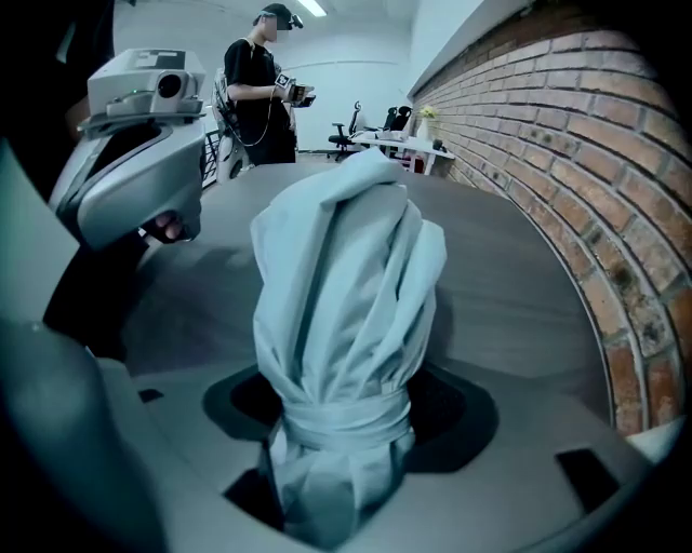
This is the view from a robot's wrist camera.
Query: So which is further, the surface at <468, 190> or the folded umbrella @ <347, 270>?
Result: surface at <468, 190>
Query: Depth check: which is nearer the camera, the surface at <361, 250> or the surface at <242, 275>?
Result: surface at <361, 250>
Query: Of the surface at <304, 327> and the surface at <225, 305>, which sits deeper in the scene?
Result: surface at <225, 305>
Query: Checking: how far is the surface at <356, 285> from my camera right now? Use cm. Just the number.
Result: 6.5
